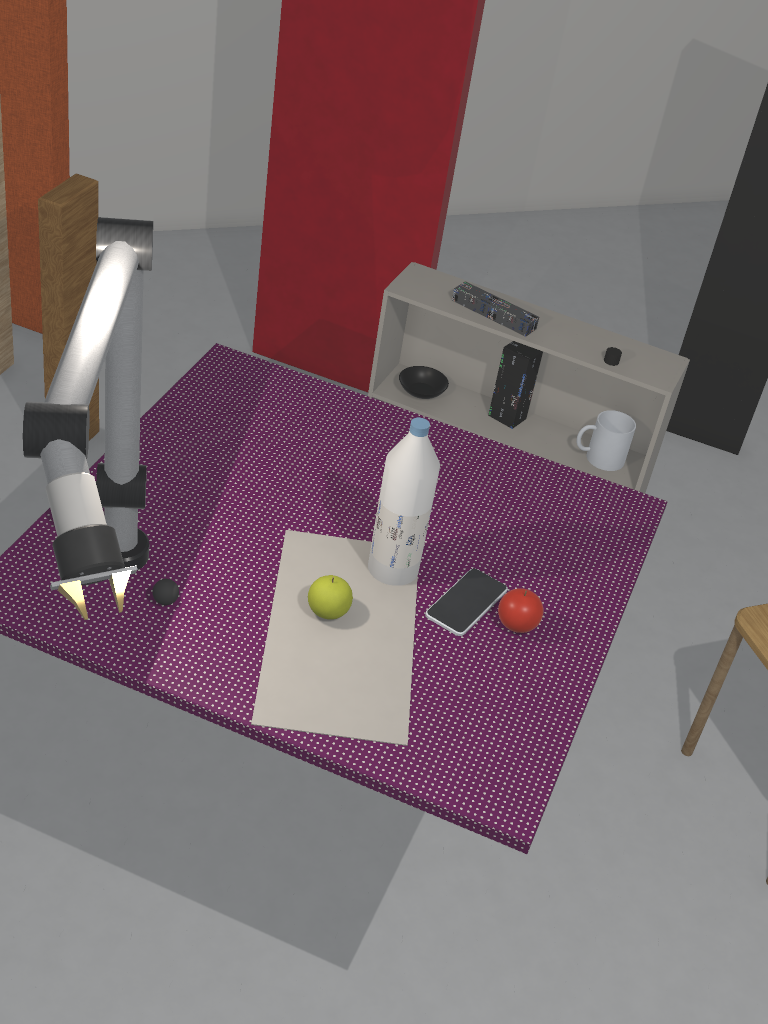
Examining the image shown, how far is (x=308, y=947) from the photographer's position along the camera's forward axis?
2.689 m

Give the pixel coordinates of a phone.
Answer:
(466, 602)

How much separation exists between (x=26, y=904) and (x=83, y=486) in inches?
53.35

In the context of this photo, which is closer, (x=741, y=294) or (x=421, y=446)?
(x=421, y=446)

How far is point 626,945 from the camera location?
2.791m

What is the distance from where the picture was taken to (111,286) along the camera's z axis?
5.962ft

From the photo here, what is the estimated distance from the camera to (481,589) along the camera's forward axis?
2.284m

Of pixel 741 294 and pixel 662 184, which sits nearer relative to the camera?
pixel 741 294

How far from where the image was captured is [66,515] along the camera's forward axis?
1637 millimetres

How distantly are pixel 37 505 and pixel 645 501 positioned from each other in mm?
1764

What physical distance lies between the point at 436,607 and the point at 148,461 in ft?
2.000

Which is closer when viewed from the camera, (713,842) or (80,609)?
(80,609)

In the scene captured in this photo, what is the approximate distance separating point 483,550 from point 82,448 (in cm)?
90.5

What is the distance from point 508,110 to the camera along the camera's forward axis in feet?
16.291

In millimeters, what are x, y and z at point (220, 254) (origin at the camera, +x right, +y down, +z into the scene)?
(-576, -908, 4720)

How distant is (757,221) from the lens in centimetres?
375.4

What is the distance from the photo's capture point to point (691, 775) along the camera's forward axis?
3.170 metres

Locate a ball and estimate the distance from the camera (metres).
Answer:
(165,591), 2.138 metres

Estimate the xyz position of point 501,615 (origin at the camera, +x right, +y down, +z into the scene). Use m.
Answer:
(0.193, 0.170, 2.204)
